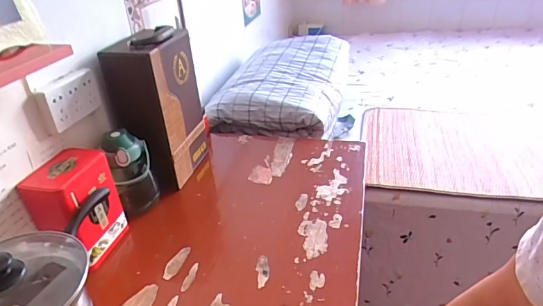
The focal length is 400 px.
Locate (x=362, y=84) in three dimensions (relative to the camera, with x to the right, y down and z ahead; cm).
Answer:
(40.8, -30.8, 179.7)

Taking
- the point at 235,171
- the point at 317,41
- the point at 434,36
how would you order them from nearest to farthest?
the point at 235,171 < the point at 317,41 < the point at 434,36

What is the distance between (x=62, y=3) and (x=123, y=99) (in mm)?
249

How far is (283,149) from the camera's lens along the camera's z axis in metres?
1.101

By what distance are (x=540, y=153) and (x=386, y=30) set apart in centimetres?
118.1

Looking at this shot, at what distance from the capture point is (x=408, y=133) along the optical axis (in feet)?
4.607

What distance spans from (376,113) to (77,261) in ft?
3.964

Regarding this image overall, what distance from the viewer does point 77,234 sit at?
733mm

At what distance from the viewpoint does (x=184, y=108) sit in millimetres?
971

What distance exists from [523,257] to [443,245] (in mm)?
1005

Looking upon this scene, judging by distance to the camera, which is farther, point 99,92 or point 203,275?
point 99,92

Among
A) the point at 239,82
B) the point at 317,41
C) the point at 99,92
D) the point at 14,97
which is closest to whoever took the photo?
the point at 14,97

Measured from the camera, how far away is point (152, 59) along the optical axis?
80.4 cm

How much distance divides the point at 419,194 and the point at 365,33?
1.236m

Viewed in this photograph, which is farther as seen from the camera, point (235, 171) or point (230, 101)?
point (230, 101)

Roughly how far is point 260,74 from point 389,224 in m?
0.648

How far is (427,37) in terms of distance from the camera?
81.97 inches

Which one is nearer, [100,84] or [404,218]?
[100,84]

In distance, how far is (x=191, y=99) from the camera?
97.1 cm

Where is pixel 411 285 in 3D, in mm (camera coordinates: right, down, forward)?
(473, 447, 1348)

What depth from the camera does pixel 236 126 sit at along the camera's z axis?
49.53 inches

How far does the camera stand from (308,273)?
28.73 inches

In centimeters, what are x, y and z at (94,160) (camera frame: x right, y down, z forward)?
(-33.2, 1.5, 74.7)
